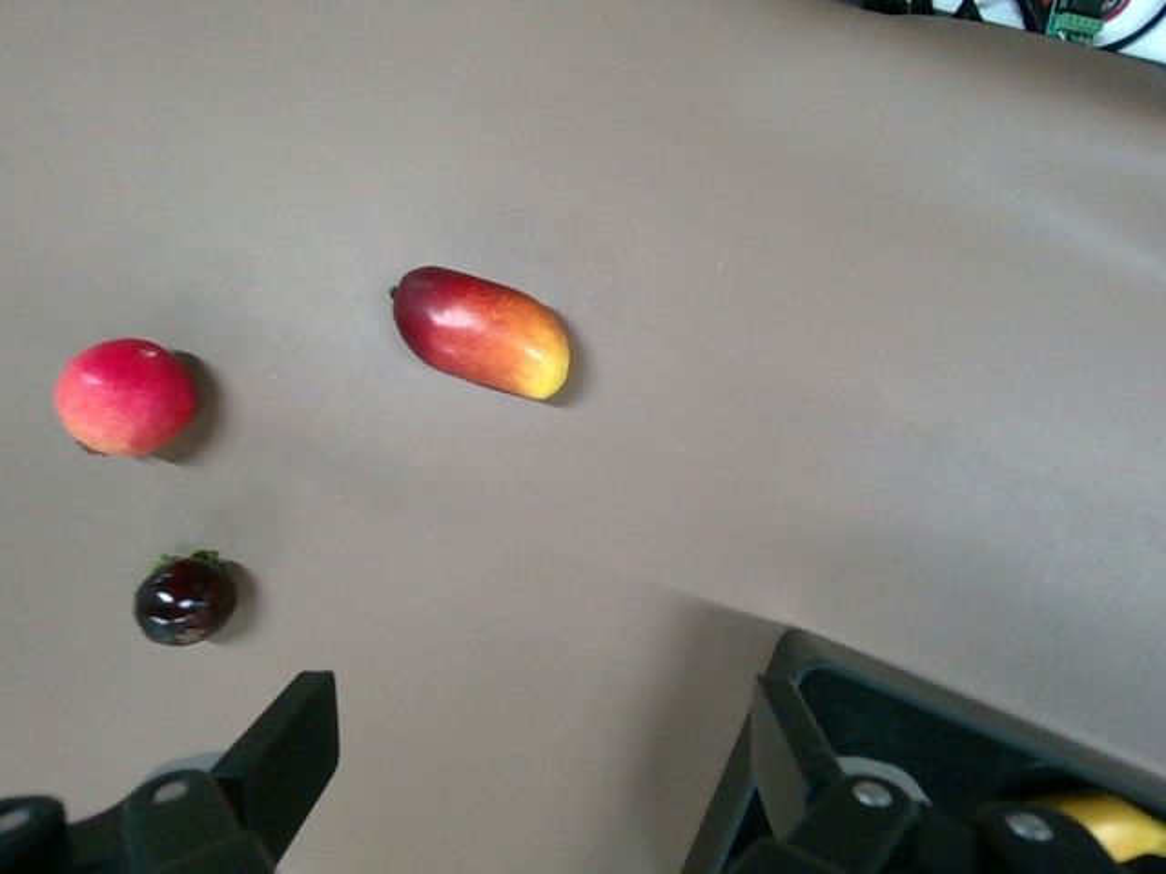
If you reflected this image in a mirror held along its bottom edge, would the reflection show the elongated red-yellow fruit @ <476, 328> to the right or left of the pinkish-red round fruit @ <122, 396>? Right
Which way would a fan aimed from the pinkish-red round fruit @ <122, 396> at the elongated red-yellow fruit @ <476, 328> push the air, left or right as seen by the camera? Right
